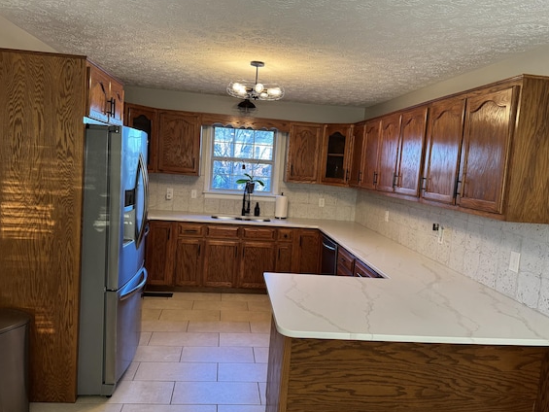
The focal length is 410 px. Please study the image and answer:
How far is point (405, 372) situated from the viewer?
1.93 metres

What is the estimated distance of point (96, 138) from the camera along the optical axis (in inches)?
95.4

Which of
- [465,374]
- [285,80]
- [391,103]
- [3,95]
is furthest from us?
[391,103]

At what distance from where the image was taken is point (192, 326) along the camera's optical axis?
3767mm

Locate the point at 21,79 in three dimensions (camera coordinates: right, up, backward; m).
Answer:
(-1.41, 0.71, -2.30)

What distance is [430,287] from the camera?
250 cm

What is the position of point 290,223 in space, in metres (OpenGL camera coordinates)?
(0.18, -0.20, -4.80)

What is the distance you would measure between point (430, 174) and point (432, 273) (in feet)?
2.22

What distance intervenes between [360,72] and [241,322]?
97.0 inches

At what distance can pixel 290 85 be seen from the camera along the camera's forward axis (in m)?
3.95

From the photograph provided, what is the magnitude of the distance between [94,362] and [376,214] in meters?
3.11

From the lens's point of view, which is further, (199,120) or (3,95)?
(199,120)

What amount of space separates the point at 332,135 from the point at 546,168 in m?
2.98

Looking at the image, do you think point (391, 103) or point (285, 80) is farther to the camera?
point (391, 103)

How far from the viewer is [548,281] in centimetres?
207

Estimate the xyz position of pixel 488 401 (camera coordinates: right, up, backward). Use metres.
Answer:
(1.01, -0.93, -1.98)

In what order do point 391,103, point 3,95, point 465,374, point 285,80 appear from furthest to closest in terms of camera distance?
point 391,103 > point 285,80 > point 3,95 > point 465,374

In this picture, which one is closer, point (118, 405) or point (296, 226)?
point (118, 405)

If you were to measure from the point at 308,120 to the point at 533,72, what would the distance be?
2.93m

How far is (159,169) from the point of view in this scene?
4.66 m

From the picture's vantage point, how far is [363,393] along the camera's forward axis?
192cm

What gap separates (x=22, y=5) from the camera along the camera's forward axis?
86.0 inches

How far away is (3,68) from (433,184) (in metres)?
2.66
